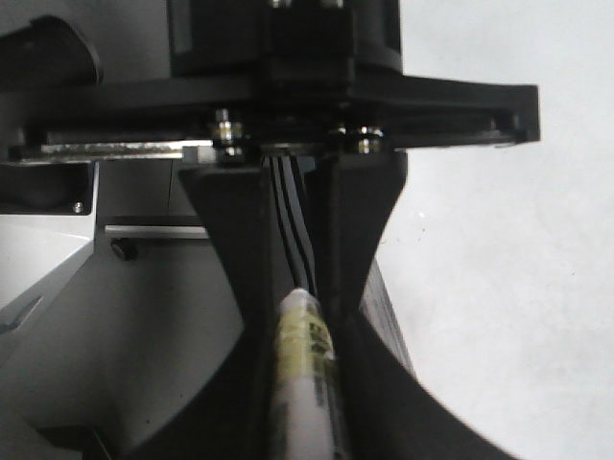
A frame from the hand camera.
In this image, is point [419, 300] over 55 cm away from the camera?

No.

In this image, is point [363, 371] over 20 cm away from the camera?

No.

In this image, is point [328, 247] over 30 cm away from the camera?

No.

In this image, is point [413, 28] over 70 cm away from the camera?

No.

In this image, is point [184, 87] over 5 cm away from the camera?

Yes.

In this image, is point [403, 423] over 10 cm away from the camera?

No.

